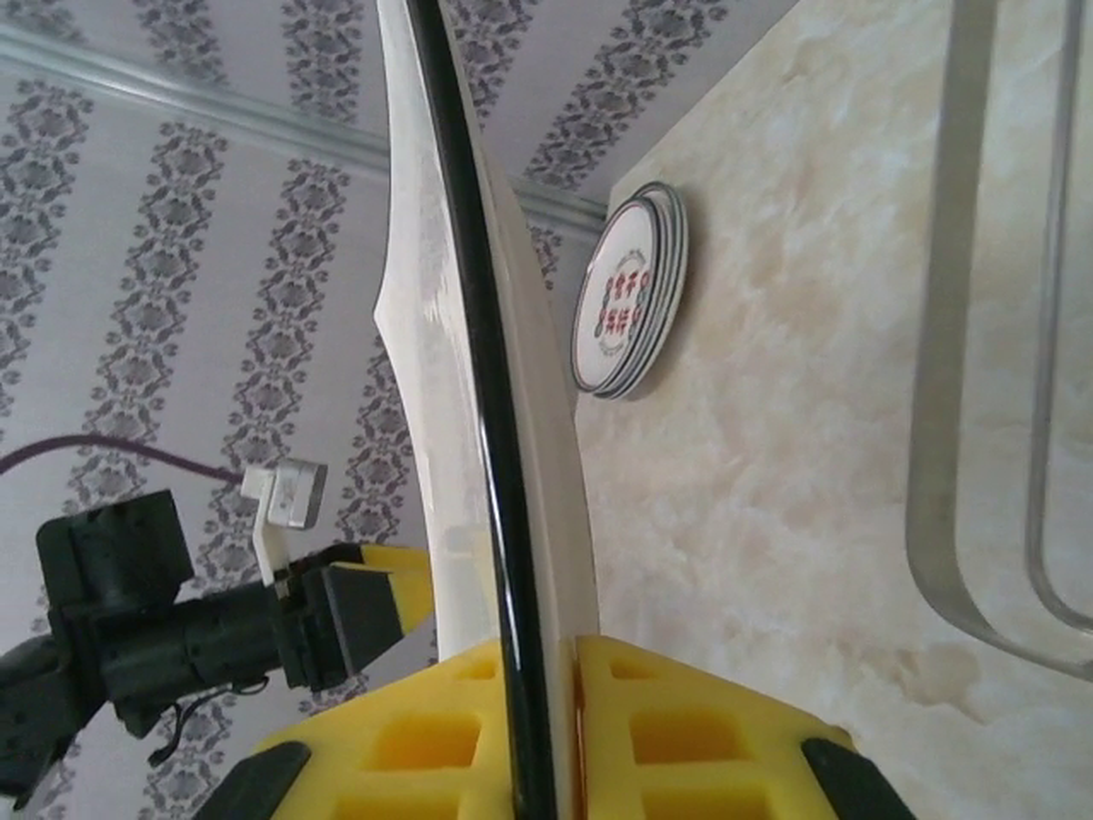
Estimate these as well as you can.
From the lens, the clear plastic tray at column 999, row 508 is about 0.259 metres away.
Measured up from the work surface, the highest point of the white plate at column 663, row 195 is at 0.029 metres.
